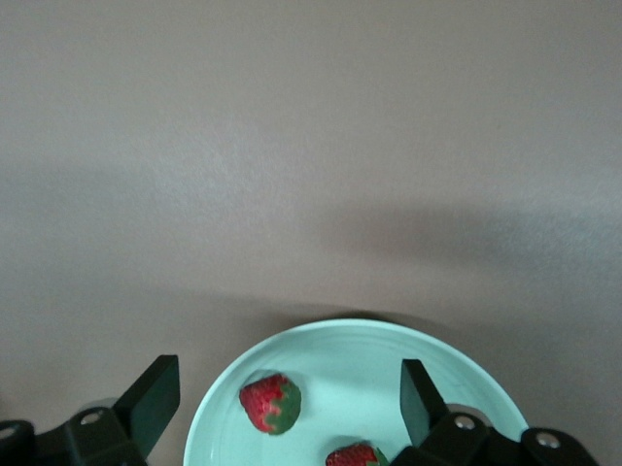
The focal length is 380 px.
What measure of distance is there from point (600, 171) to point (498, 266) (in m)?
0.075

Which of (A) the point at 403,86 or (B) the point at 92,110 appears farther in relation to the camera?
(B) the point at 92,110

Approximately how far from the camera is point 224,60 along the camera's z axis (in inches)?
8.80

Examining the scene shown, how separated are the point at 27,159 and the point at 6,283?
8.5 cm

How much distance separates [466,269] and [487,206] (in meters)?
0.038

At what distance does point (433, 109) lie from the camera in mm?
213

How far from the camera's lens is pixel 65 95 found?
236mm

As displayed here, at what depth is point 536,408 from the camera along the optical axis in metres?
0.219

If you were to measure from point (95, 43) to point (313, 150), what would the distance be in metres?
0.152

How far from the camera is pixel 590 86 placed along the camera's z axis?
203 millimetres

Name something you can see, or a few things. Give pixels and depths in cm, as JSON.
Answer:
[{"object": "plate", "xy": [341, 345], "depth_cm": 22.1}]

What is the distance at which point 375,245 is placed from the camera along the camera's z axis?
0.729ft

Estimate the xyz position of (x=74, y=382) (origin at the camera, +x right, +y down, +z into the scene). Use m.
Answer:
(-0.161, 0.098, 0.251)

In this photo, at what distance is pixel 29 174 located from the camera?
0.798 feet

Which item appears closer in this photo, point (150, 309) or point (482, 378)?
point (482, 378)

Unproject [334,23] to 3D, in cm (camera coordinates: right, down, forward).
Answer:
(1.2, -12.3, 21.5)

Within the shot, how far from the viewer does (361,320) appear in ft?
0.654
